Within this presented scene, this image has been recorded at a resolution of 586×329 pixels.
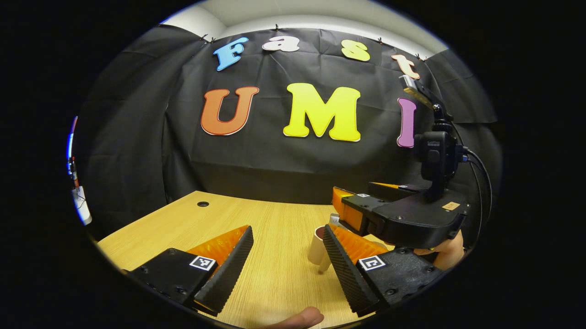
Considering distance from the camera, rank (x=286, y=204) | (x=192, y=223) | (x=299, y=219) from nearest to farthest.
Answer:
(x=192, y=223) < (x=299, y=219) < (x=286, y=204)

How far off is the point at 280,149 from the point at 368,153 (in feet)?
1.30

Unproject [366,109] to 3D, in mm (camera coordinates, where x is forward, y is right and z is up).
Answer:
(576, 358, 316)

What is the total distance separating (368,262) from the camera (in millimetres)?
63

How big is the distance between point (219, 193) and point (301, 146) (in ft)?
1.54

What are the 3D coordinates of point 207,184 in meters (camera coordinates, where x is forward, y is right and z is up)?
(0.634, -0.413, -0.091)

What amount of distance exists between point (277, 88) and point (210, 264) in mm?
723

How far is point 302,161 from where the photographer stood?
614mm

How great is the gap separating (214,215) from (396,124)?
0.93 metres

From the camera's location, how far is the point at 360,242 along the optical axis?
0.10 meters

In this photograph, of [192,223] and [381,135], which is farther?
[381,135]

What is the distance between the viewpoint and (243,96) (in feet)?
1.94

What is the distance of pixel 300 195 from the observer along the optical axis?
0.64 meters

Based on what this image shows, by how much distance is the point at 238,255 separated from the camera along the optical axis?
9.2cm

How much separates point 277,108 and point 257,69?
30.8cm

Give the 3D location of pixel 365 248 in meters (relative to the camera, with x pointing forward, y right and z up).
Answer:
(0.089, 0.059, -0.072)

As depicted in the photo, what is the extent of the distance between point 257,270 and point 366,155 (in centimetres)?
63.3

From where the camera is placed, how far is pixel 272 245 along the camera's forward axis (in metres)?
0.34

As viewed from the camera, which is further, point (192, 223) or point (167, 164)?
point (167, 164)

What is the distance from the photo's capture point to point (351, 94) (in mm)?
569

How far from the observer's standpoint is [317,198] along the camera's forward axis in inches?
25.50

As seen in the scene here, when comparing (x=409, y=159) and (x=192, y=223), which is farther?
(x=409, y=159)

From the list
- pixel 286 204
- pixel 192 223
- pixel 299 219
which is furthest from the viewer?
pixel 286 204
